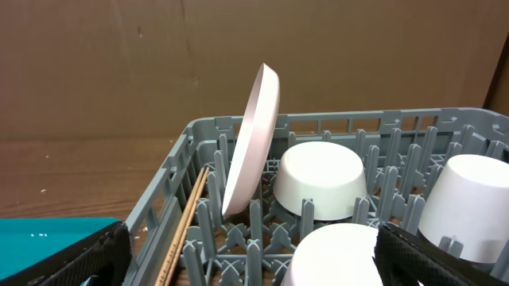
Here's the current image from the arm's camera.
**Question:** Would you say the small white cup at (320,174) is left or right of the gripper? Reply in plain English.
**Answer:** The small white cup at (320,174)? right.

**Question:** How far across, left or right, is the grey rack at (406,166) from the jaws? (Unit: inches) Roughly is fine. Reply in plain English.
**Answer:** 8 in to the right, approximately.

**Question:** Euclidean distance, fingertips → the plate at (260,115)? (Unit: inches) Roughly is fine. Reply in plain English.
**Answer:** Close to 6 in.

**Question:** Give the along-axis distance from the fingertip plane to the small white cup at (320,174). (Unit: inches) Roughly is fine. Reply in plain English.
**Answer:** Around 7 in to go.

**Question:** I need the approach-axis distance from the fingertips to the grey rack. (Unit: inches) Roughly is fine. Reply in plain English.
**Answer:** 9 in or so.

